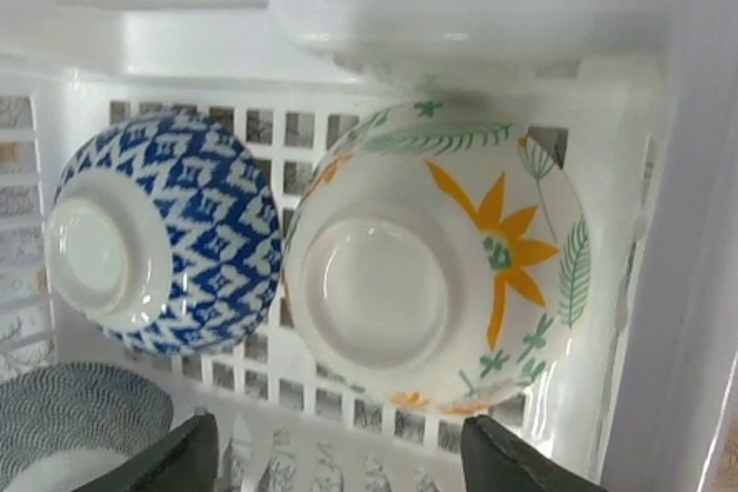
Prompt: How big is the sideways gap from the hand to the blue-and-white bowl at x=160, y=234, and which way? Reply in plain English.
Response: I'd say 73 mm to the left.

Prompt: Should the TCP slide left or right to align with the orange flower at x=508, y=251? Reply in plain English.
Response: Going by the photo, right.

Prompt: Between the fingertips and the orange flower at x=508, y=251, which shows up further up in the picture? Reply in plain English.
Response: In the picture, the orange flower at x=508, y=251 appears further up.

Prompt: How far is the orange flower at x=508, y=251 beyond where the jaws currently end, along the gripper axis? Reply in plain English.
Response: 70 mm.

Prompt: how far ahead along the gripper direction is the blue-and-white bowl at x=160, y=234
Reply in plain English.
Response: Estimated 118 mm.

